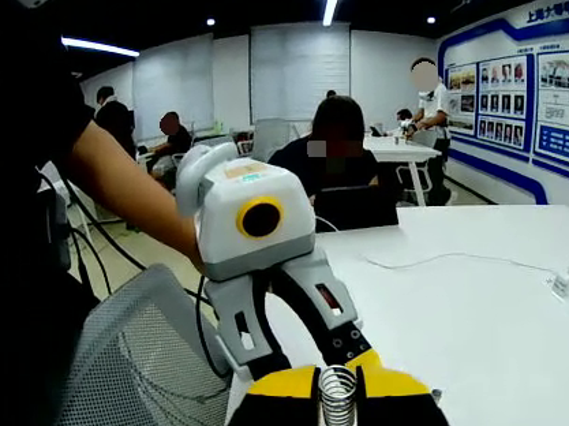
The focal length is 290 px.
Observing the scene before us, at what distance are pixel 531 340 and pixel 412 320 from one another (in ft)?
0.650

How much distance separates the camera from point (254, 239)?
171 mm

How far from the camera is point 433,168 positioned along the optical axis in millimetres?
2332

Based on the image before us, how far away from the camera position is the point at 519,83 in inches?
80.58

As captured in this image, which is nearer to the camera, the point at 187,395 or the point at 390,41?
the point at 187,395

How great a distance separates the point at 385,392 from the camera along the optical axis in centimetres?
7.4

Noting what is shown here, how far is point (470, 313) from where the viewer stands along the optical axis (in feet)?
1.203

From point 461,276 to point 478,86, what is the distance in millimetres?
3683

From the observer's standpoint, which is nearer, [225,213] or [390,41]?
[225,213]

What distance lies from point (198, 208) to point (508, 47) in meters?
3.620

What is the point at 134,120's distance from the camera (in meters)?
4.773

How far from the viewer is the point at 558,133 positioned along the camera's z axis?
5.252 ft

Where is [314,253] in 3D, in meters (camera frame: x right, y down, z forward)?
(0.021, 0.028, 0.197)

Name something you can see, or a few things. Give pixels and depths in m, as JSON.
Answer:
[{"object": "spring", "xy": [336, 398], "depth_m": 0.097}]

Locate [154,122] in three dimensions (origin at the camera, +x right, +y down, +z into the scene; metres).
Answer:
(-2.451, -1.668, 4.766)

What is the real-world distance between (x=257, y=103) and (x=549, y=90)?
163.35 inches

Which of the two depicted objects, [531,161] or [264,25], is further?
[264,25]

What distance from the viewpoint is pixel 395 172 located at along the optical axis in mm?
2323
